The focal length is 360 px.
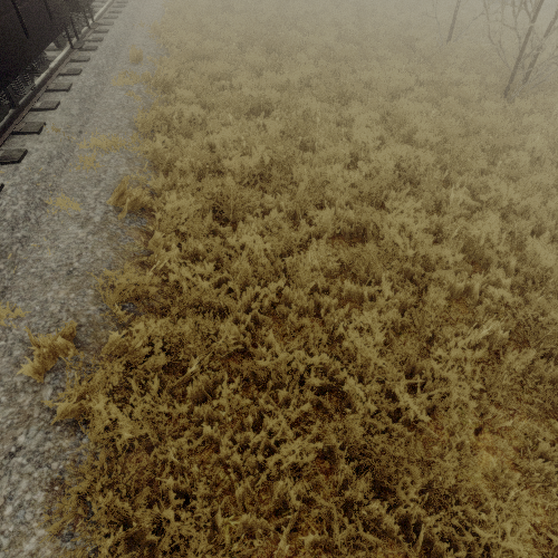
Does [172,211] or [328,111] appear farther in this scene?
[328,111]

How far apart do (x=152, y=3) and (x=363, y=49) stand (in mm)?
10379

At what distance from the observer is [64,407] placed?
302cm

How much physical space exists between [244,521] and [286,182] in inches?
183

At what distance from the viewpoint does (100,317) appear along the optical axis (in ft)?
13.1

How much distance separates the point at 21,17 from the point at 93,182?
8.36 feet

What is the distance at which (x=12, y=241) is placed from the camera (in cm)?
454

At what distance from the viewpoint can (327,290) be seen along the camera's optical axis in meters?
4.78

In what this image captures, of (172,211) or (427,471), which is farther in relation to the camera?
(172,211)

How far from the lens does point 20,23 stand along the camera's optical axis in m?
5.31

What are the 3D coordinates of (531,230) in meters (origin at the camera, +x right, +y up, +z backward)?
(4.16, 0.80, -5.56)

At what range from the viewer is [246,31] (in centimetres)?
1296

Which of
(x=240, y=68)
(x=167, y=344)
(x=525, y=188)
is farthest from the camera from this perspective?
(x=240, y=68)

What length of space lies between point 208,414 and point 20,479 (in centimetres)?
143

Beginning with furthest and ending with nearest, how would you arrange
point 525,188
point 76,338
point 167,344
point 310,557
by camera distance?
point 525,188 > point 167,344 > point 76,338 > point 310,557

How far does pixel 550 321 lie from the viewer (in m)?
3.86

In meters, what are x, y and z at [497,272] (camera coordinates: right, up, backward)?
(2.92, 0.09, -4.58)

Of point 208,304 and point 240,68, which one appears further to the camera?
point 240,68

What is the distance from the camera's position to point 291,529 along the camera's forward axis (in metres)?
3.06

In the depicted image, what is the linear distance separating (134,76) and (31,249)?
6040 millimetres

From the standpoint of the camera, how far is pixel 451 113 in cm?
779

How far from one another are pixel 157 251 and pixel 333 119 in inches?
213

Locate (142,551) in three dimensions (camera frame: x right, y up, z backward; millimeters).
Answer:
(-1019, -2051, -2900)
